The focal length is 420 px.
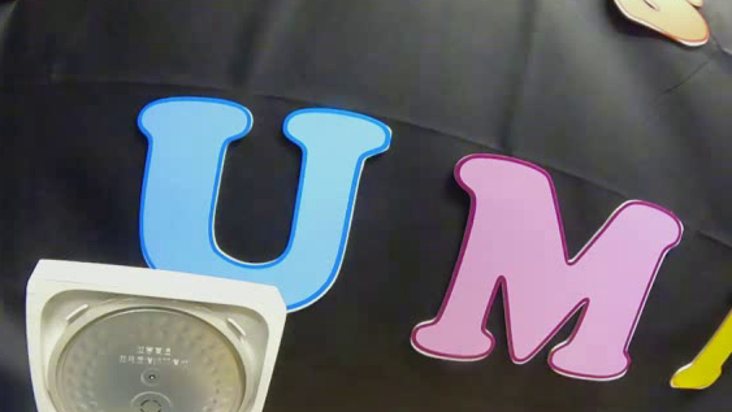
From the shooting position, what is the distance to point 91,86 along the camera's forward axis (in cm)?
52.2

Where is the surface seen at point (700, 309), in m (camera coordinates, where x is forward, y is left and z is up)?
(0.519, -0.570, -0.153)

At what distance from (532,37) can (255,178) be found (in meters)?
0.454

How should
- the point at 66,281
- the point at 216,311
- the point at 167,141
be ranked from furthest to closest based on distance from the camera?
the point at 167,141 > the point at 216,311 > the point at 66,281

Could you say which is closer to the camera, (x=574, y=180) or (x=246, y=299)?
(x=246, y=299)

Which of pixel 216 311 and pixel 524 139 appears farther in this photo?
pixel 524 139

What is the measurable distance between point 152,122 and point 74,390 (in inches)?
15.87

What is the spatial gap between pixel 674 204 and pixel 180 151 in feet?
2.348

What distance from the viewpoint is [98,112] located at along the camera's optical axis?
1.709 ft

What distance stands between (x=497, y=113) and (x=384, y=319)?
1.147 ft

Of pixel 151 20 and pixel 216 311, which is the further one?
pixel 151 20

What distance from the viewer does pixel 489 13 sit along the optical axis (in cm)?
53.7

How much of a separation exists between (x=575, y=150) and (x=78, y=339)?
0.629 m

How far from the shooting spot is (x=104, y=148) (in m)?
0.520

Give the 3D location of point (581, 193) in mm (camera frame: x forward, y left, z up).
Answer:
(521, -294, 35)

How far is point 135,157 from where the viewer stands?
1.710 feet

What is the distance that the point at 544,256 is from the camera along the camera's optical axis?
1.704ft

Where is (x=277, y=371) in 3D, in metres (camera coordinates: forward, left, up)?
(0.538, 0.128, -0.263)

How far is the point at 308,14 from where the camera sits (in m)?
0.535

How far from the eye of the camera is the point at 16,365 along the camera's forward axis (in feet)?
1.618

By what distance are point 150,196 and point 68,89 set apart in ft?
0.905

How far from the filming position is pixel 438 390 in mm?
541

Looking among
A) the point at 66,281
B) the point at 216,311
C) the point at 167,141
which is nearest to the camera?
the point at 66,281
